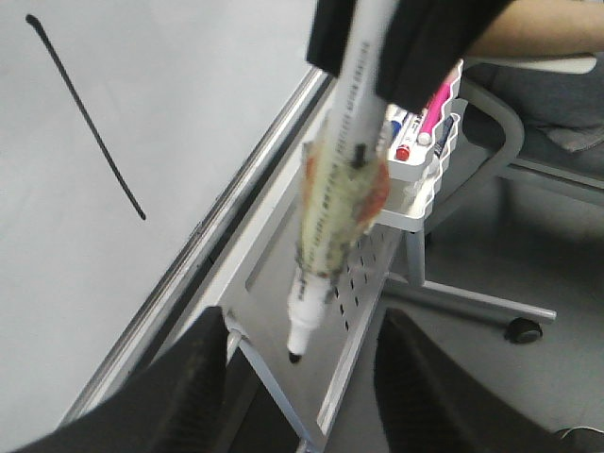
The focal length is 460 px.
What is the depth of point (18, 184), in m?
0.167
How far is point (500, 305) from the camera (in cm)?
103.2
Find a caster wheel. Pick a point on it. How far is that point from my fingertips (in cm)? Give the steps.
Where the fingertips would meet: at (300, 340), depth ≈ 11.6 cm
Caster wheel: at (523, 330), depth ≈ 101.2 cm
Ahead = object depth − fingertip depth = 101.2 − 11.6 = 89.6 cm
Right of the fingertips ≈ 47.6 cm
Down from the fingertips ≈ 23.2 cm
Distance = √(ahead² + right² + down²) = √(89.6² + 47.6² + 23.2²) = 104.1 cm
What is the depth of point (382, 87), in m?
0.113
